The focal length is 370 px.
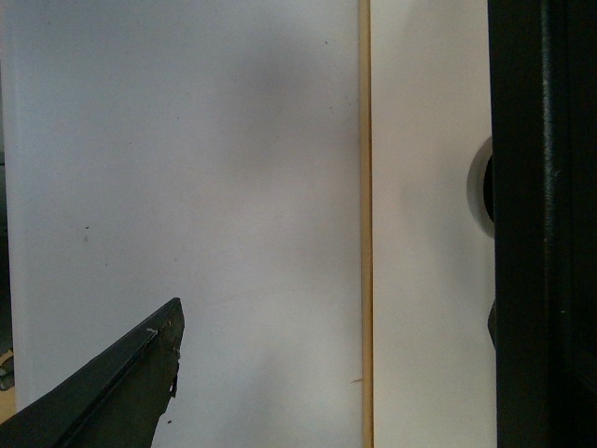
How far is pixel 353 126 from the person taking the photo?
0.238 m

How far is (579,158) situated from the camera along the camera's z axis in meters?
0.069

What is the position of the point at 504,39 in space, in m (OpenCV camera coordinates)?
(0.043, -0.039, 0.076)

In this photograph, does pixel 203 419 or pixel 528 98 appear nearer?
pixel 528 98

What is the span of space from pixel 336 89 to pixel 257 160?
69 millimetres

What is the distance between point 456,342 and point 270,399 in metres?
0.120

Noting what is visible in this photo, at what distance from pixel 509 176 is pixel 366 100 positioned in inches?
6.57

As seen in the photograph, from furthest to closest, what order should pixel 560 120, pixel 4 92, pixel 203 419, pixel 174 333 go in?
pixel 203 419
pixel 4 92
pixel 174 333
pixel 560 120

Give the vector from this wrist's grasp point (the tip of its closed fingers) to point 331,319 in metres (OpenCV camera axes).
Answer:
(0.013, 0.035, 0.133)

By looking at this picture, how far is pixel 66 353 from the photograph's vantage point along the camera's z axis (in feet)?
0.615

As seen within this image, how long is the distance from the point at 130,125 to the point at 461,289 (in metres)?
0.181

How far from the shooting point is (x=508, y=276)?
7.9cm

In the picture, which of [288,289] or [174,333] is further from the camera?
[288,289]

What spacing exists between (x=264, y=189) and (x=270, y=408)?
131 millimetres

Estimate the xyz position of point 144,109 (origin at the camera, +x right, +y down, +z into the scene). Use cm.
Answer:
(-8.3, -6.4, 19.9)

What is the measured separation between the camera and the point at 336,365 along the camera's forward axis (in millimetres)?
234

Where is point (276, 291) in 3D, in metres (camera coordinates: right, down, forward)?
(-0.013, 0.038, 0.222)

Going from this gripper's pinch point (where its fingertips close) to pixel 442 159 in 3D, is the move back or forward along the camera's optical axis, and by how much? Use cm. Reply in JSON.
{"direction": "forward", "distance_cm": 6.1}

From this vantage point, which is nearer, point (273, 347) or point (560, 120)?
point (560, 120)

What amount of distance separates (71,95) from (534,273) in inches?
8.42

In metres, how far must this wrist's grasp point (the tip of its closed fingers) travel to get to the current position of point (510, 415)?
0.047

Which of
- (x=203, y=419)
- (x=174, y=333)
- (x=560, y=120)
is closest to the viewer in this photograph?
(x=560, y=120)

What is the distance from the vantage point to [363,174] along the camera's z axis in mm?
234

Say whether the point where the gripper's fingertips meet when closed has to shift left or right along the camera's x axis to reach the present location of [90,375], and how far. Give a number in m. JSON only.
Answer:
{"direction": "left", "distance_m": 0.048}

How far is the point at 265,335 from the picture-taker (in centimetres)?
22.0

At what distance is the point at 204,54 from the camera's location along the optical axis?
0.209 m

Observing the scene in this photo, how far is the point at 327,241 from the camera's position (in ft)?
0.763
